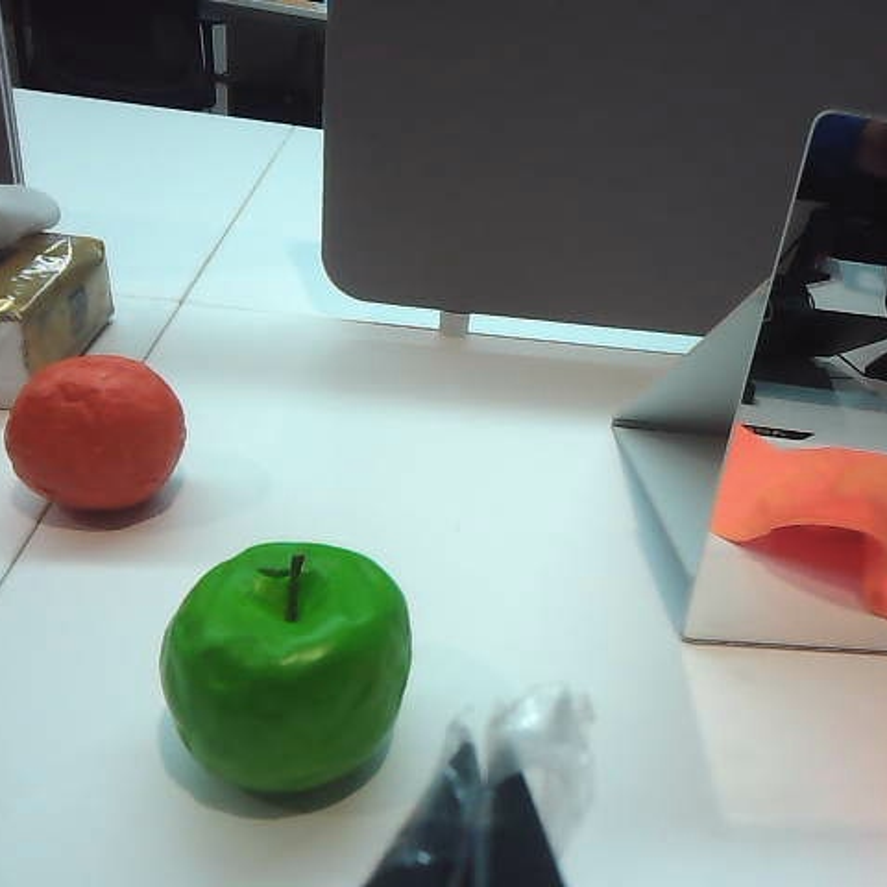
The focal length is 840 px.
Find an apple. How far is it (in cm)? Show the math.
Position in the image: (283, 660)
Edges: (285, 542), (285, 791)
Size in the image = 791 - 542 = 249 px
Real size ~ 8.1 cm
Distance = focal length * real size / size in the image = 840 * 8.1 / 249 = 27.3 cm
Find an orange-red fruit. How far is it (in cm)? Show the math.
Position in the image: (95, 425)
Edges: (96, 355), (96, 509)
Size in the image = 509 - 355 = 154 px
Real size ~ 6.9 cm
Distance = focal length * real size / size in the image = 840 * 6.9 / 154 = 37.6 cm
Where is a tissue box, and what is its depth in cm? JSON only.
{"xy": [34, 300], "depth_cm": 46.3}
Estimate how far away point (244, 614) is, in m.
0.265
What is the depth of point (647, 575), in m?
0.432
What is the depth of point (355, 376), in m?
0.577
